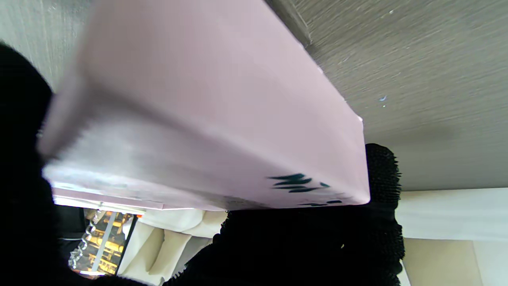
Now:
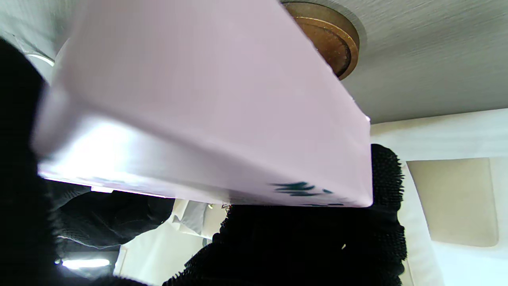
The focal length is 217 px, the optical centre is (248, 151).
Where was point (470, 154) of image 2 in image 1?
[453, 234]
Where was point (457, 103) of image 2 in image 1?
[433, 183]
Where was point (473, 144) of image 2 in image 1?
[454, 224]
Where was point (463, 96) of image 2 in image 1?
[436, 179]
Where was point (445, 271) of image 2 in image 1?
out of view
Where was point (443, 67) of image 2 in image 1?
[409, 159]
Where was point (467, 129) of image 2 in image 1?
[447, 207]
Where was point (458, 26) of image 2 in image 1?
[413, 136]
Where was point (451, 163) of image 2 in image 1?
[436, 244]
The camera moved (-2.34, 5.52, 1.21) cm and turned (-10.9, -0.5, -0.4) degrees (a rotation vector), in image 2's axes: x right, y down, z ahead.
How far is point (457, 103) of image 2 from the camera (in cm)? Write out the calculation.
In image 1: (433, 183)
Lens distortion: small
Without the rotation = (433, 183) rotated by (10.9, 0.5, 0.4) degrees = (434, 143)
Shift in y = 143 - 103 = 40 px
Pixels from centre = 143 - 151 = -8 px
Depth = (focal length * move down - pixels from centre * move ahead) / shift = (217 * 5.52 - (-8) * 1.21) / 40 = (1197.84 - (-9.68)) / 40 = 1207.52 / 40 = 30.2 cm
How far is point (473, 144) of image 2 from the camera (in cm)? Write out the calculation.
In image 1: (454, 224)
Lens distortion: small
Without the rotation = (454, 224) rotated by (10.9, 0.5, 0.4) degrees = (448, 182)
Shift in y = 182 - 144 = 38 px
Pixels from centre = 182 - 151 = 31 px
Depth = (focal length * move down - pixels from centre * move ahead) / shift = (217 * 5.52 - 31 * 1.21) / 38 = (1197.84 - 37.51) / 38 = 1160.33 / 38 = 30.5 cm
